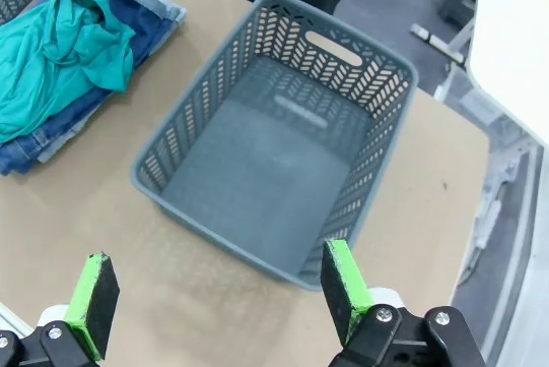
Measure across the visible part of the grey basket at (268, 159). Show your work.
Physical size: about 22.1 cm
Opposite edges: (192, 84), (376, 187)
Size in the image = sqrt((376 - 192)^2 + (187 - 84)^2) = 211 px
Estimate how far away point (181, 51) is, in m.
0.546
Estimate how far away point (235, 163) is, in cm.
48.4
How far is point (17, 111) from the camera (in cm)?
39.1
